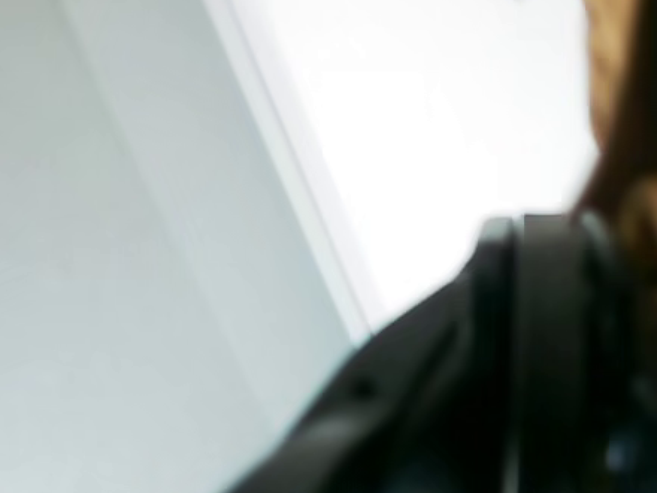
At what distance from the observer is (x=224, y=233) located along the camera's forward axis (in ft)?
2.364

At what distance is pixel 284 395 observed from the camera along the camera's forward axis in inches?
29.39

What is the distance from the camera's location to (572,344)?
9.4 centimetres

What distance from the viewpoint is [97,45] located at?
68.8cm

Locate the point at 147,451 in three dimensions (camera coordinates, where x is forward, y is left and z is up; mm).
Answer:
(723, 145, -174)

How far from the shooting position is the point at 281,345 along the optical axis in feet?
2.434

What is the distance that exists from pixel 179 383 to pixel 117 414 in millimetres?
53

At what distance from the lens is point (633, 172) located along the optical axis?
182 millimetres

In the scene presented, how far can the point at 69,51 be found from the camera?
0.684m

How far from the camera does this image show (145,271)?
710 mm

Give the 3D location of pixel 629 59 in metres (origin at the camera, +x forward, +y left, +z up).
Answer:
(0.177, -0.068, 0.043)

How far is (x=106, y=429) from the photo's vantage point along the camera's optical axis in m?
0.715

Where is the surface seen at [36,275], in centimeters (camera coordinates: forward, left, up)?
(69.1, 21.3, -2.5)
